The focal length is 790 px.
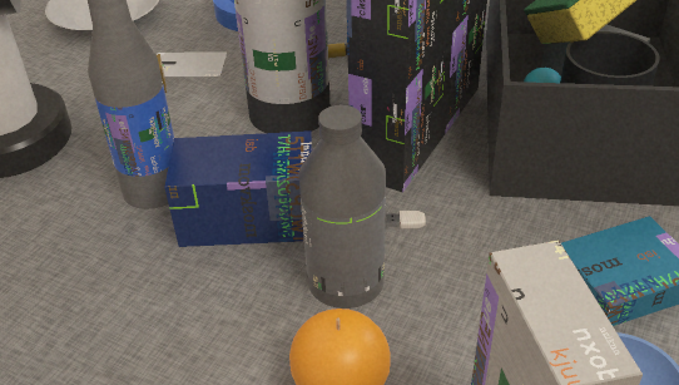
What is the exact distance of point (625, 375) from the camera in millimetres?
355

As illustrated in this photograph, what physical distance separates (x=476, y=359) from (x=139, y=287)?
0.317 meters

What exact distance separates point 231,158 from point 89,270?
0.520 feet

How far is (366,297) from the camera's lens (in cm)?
63.8

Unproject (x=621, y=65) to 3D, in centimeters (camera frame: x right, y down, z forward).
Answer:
(26.9, -12.0, 77.5)

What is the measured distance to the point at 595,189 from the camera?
720 millimetres

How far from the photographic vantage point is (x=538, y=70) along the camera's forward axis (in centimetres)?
81.0

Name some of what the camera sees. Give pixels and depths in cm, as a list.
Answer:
- plug (406,220): 70.5 cm
- box (635,270): 62.5 cm
- bottle (127,87): 65.4 cm

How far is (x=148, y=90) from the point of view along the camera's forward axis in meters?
0.668

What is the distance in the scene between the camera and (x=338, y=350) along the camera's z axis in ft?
1.730

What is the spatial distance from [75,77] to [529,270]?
682 mm

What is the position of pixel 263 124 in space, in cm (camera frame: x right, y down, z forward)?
(-7.9, -7.0, 82.0)

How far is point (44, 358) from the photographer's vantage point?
1.994 ft

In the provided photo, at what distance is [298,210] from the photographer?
675mm
